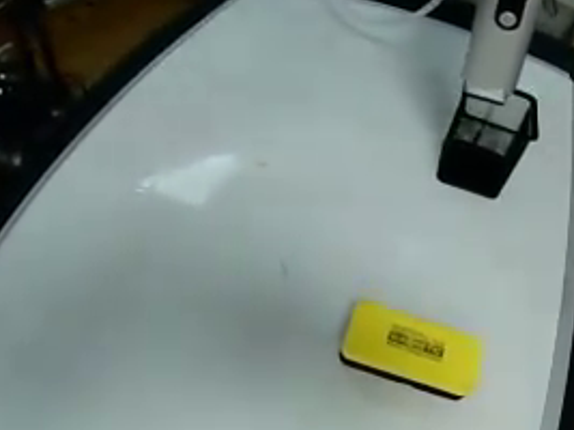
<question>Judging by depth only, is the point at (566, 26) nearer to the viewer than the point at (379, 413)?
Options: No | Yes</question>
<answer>No</answer>
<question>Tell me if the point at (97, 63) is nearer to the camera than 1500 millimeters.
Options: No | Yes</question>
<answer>No</answer>
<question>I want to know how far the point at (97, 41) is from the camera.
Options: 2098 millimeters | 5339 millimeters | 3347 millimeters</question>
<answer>2098 millimeters</answer>
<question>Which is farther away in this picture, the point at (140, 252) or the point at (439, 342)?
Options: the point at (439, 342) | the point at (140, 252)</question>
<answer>the point at (140, 252)</answer>
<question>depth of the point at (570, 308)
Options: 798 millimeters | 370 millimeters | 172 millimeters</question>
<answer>370 millimeters</answer>
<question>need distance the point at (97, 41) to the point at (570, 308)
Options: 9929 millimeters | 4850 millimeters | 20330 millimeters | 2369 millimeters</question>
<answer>2369 millimeters</answer>
